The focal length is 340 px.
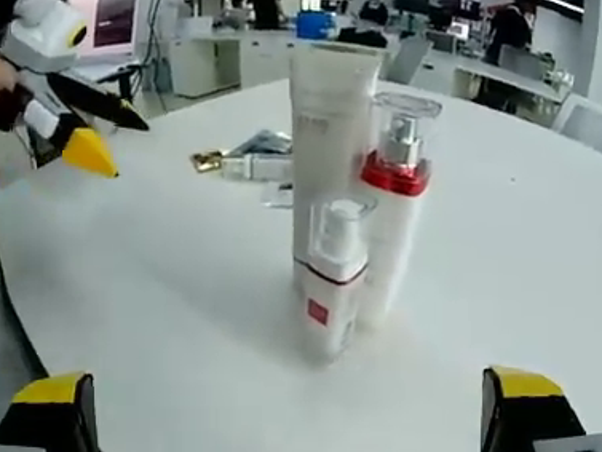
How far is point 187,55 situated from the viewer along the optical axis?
3.324m

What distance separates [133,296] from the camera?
10.48 inches

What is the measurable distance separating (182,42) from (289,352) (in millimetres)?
3959

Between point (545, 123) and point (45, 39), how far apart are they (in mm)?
3619

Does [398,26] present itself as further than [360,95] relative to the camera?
Yes

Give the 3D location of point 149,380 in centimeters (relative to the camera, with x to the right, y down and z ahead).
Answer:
(-10.5, 10.9, 20.1)

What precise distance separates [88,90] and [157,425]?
1.029ft

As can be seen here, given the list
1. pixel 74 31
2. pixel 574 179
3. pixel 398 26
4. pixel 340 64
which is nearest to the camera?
pixel 340 64

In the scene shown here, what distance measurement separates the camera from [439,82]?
2063 mm

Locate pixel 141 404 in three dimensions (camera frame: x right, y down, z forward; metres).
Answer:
(-0.106, 0.120, 0.185)

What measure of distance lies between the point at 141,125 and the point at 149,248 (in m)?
0.135

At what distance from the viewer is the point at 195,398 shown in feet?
0.641

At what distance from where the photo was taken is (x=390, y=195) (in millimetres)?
184

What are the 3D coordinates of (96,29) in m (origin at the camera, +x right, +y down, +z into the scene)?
(-0.509, -0.500, 0.631)

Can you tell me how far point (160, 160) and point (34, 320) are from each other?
0.331 m

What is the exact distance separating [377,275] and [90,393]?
17.8 centimetres

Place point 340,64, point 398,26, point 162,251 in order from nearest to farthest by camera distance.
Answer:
point 340,64
point 162,251
point 398,26

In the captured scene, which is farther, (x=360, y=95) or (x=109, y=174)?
(x=109, y=174)

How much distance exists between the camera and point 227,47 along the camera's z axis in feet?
11.753

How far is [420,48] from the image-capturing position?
1.845 metres

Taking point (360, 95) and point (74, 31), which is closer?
point (360, 95)

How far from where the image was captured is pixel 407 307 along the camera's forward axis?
26.9 centimetres

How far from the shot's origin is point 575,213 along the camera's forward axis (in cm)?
41.2
